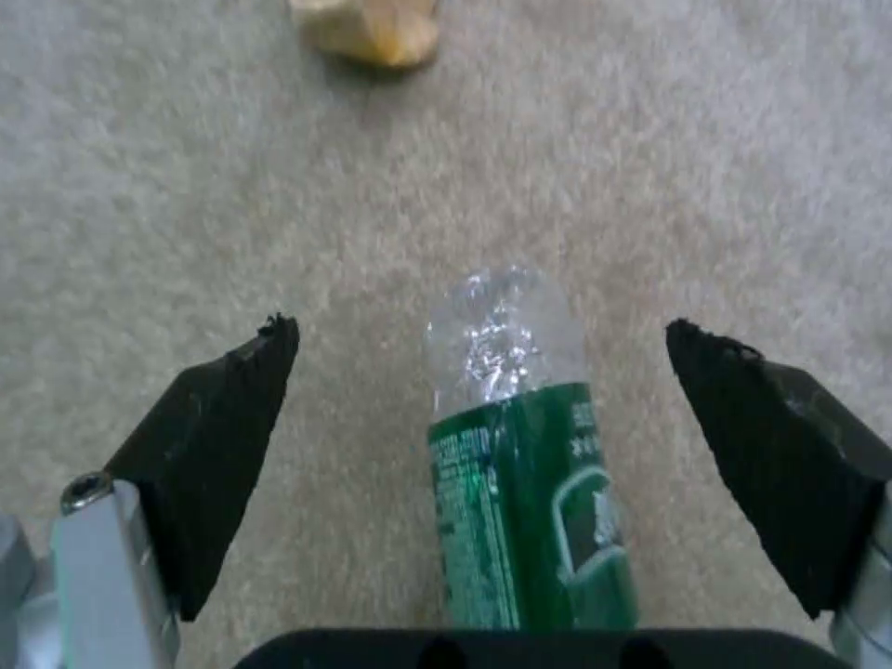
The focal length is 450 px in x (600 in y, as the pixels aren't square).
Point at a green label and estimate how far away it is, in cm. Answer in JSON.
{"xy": [534, 554], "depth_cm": 11.3}
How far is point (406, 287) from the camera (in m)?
0.193
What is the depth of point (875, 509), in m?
0.070
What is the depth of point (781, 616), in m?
0.175
